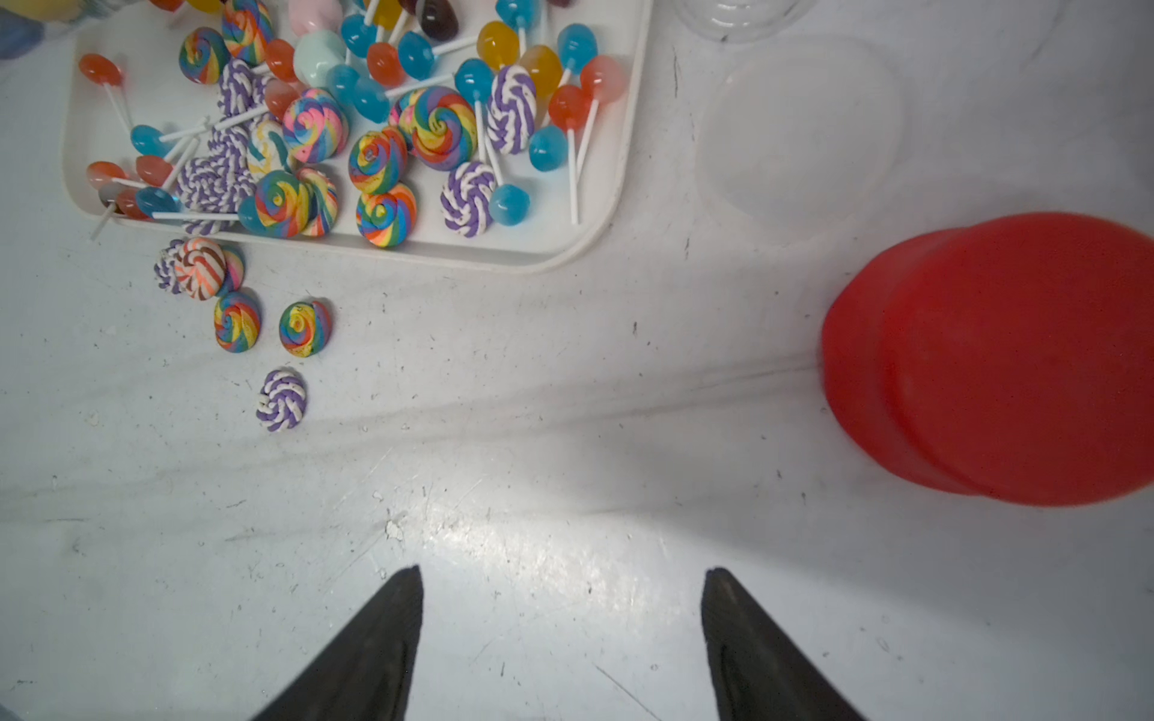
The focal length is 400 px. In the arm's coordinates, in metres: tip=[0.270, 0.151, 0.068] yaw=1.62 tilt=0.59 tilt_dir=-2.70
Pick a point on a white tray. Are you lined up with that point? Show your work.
White tray: pixel (138, 36)
Going straight down, the gripper lands at: (600, 519)
Error right in the picture ~ -0.247 m
Error up in the picture ~ 0.220 m
Picture right, in the arm's axes = (cos(yaw), sin(yaw)) = (cos(1.62), sin(1.62)) = (-0.049, 0.999)
Picture up, in the arm's axes = (-sin(yaw), cos(yaw)) = (-0.999, -0.049)
Move = error right * picture right + error up * picture up = -0.247 * (-0.049, 0.999) + 0.220 * (-0.999, -0.049) = (-0.208, -0.258) m
Target = tip + move = (0.270, 0.151) + (-0.208, -0.258) = (0.062, -0.107) m
Length of the move = sqrt((-0.208)**2 + (-0.258)**2) = 0.331 m
Lined up (within 0.02 m)? 0.331 >= 0.02, so no
